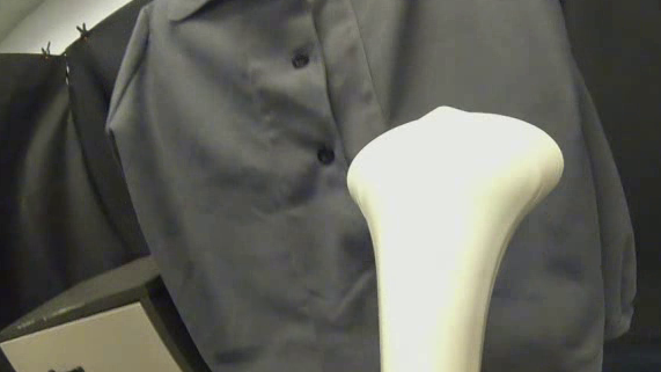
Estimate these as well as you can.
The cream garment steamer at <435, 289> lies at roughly 11 cm from the camera.
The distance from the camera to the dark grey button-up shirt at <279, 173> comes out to 33 cm.
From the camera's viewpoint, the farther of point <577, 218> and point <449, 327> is point <577, 218>.
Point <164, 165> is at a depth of 35 cm.
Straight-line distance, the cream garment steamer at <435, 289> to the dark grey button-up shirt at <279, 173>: 24 cm.
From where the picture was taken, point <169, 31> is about 37 cm away.
